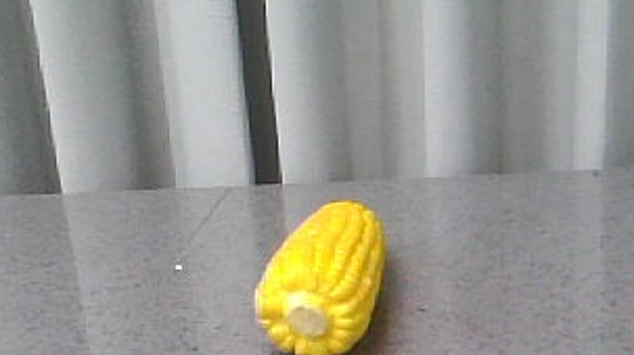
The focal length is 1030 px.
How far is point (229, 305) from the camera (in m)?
0.53
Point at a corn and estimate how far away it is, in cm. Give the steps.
Pixel: (319, 280)
Endpoints: (275, 253), (376, 304)
Span in the image = √((376 − 275)² + (304 − 253)²) = 113 px
Actual span ≈ 5.2 cm
Depth = focal length × actual span / span in the image = 1030 × 5.2 / 113 = 47.4 cm
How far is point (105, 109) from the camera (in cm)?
79.4
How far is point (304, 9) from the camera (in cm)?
74.9
